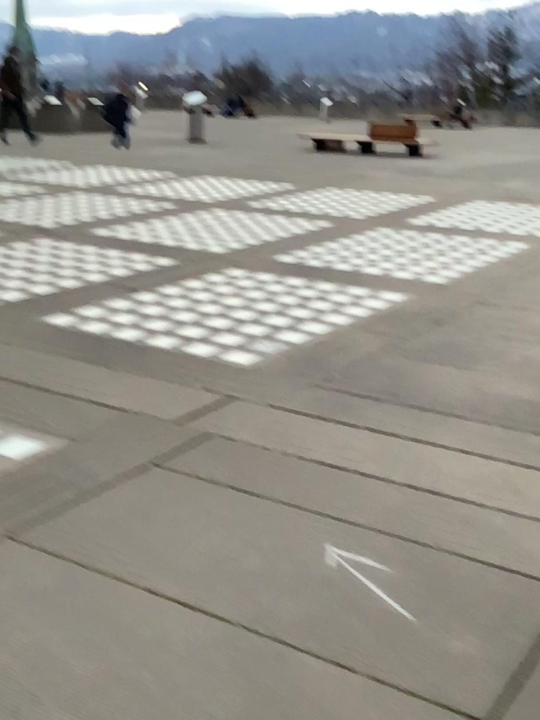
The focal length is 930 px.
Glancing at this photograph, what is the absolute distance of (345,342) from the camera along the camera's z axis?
16.3 ft

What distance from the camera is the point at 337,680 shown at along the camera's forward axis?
2.30 meters

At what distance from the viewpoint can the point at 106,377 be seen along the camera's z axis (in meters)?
4.37

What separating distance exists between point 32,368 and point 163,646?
7.43ft

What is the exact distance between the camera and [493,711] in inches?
85.4

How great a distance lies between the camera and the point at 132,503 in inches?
129

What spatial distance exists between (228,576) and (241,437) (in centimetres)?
110

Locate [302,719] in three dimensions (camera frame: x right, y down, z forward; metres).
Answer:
(0.08, 0.85, 2.15)

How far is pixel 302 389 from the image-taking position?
4.34m

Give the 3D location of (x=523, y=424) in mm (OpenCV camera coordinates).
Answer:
(1110, 284, 4035)

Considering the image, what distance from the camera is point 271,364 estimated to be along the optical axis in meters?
4.63

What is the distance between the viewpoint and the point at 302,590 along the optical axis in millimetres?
2724

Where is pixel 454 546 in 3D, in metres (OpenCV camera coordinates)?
(0.61, 0.62, 3.02)

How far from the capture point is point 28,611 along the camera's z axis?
2593 millimetres
